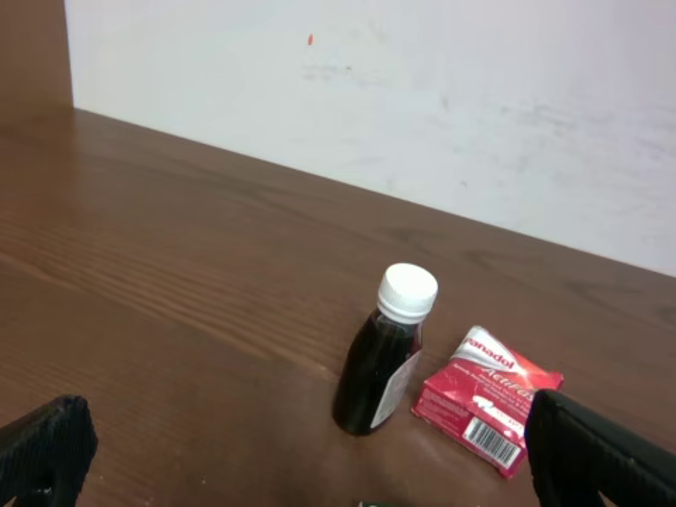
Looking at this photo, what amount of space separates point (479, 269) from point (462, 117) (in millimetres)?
185

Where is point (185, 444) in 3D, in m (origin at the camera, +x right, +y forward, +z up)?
(-0.090, 0.260, -0.112)

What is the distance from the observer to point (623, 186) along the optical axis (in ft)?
1.820

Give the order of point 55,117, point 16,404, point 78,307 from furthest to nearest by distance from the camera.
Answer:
point 55,117
point 78,307
point 16,404

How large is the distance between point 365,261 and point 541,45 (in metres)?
0.299

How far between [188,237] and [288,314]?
14.0 centimetres

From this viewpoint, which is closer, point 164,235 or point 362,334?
point 362,334

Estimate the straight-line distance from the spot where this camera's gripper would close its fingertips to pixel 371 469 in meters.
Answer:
0.206

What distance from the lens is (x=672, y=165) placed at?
0.534m

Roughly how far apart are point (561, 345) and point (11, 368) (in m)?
0.433

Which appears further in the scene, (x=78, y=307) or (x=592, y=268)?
(x=592, y=268)

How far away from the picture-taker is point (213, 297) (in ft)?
1.227

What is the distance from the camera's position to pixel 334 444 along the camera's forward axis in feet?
0.932

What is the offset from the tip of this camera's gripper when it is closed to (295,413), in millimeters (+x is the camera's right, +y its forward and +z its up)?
(-19, 202, -70)

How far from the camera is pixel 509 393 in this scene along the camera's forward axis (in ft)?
0.996

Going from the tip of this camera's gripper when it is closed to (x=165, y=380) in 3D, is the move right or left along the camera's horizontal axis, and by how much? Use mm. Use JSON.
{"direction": "left", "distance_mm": 105}

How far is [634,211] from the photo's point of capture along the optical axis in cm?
56.6

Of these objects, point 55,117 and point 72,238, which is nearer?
point 72,238

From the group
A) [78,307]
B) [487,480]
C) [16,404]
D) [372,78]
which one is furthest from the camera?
[372,78]

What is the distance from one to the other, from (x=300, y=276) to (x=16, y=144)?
411mm

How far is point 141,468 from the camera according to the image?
242 mm

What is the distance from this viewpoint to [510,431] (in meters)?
0.281

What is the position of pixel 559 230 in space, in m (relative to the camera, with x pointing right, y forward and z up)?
(0.275, 0.594, 0.029)

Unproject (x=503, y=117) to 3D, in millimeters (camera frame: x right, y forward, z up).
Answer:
(190, 546, 157)

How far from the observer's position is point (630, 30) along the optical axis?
19.06 inches

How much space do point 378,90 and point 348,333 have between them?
0.323 metres

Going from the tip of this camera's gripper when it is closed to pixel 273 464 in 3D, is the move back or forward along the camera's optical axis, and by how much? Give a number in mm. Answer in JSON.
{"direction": "forward", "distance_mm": 169}
